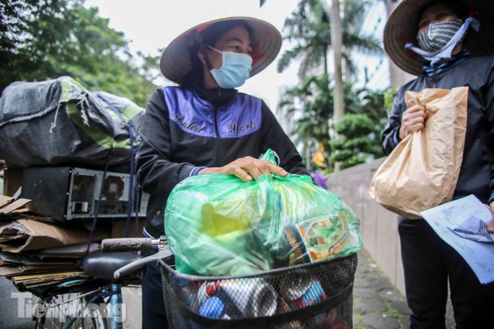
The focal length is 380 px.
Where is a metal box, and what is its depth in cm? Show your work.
Position in the image: (82, 194)
Opposite edges: (22, 186), (147, 201)
Apparent size = √((147 − 22)² + (201 − 186)²) = 126 px
True size ≈ 41.6 cm
Depth = focal length × true size ÷ apparent size = 380 × 41.6 ÷ 126 = 125.5 cm
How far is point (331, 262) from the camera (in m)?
0.61
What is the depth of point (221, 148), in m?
1.05
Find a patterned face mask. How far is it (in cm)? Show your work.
Position in the image: (438, 35)
Opposite edges: (419, 45), (462, 21)
Apparent size = √((462 − 419)² + (45 − 21)²) = 49 px
True size ≈ 15.9 cm
Depth = focal length × true size ÷ apparent size = 380 × 15.9 ÷ 49 = 123.3 cm
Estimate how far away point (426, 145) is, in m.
1.09
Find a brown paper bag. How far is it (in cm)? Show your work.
Position in the image: (426, 155)
Opposite edges: (397, 213), (458, 87)
Apparent size = √((458 − 397)² + (213 − 87)²) = 140 px
True size ≈ 39.8 cm
Depth = focal length × true size ÷ apparent size = 380 × 39.8 ÷ 140 = 108.0 cm
